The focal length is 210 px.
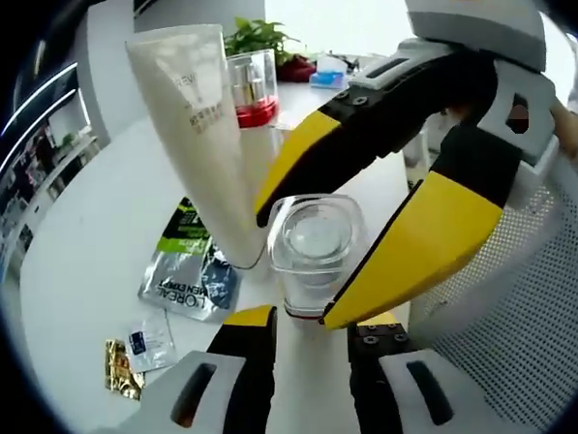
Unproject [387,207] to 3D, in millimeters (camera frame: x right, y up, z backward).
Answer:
(115, 11, -220)

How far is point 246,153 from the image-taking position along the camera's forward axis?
122 millimetres

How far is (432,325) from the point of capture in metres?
0.129

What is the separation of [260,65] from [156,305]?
22.1 cm

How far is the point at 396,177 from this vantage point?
25.7 cm

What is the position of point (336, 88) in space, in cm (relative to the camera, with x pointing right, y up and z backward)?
(16.2, 46.5, -62.4)

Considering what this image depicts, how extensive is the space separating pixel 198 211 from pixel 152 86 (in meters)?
0.069

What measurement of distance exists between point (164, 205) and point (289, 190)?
26.4 cm

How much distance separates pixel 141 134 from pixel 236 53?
50.7cm

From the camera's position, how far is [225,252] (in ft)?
0.443

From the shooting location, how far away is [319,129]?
0.214 ft

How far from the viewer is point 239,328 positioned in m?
0.082

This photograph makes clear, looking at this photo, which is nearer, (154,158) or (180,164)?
(180,164)

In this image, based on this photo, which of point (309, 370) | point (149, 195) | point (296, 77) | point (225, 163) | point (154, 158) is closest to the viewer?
point (225, 163)

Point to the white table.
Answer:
(92, 272)

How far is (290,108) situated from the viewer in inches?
19.10

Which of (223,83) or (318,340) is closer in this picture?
(223,83)

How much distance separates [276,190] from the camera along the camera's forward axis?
0.071 meters
